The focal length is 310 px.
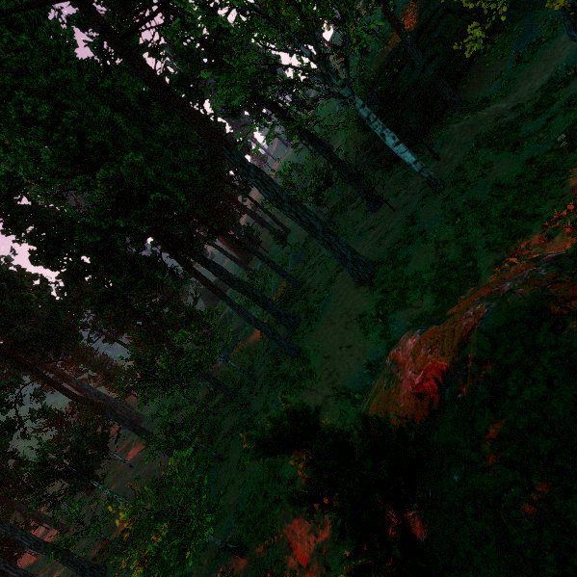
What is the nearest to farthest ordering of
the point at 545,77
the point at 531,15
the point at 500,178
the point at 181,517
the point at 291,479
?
the point at 181,517 → the point at 291,479 → the point at 500,178 → the point at 545,77 → the point at 531,15

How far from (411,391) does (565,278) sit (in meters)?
4.42

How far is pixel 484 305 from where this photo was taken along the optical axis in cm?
597

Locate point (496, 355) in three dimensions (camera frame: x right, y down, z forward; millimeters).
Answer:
(3412, 1104, 5091)

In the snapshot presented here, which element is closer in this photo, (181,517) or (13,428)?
(181,517)

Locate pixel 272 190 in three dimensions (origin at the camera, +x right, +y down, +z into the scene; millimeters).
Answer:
(-867, -5271, 16498)

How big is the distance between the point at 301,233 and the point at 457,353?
35.4m

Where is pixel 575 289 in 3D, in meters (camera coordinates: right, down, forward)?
(3.98, 0.01, 4.31)

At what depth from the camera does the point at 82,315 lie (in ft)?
153

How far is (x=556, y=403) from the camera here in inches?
153

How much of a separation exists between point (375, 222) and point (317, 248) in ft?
26.6

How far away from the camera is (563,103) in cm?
1427

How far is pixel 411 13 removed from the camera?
26.7m

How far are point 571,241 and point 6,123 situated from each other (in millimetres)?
24220

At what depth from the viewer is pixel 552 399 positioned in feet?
12.9

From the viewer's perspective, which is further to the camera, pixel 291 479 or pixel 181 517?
pixel 291 479

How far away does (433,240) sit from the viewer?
613 inches

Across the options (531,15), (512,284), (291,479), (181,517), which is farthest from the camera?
(531,15)

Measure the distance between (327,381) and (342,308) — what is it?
4.67 meters

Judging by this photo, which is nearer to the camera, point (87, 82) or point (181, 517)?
point (181, 517)

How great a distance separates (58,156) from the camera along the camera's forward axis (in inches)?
596

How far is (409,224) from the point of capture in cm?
1815

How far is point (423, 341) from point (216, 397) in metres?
28.1
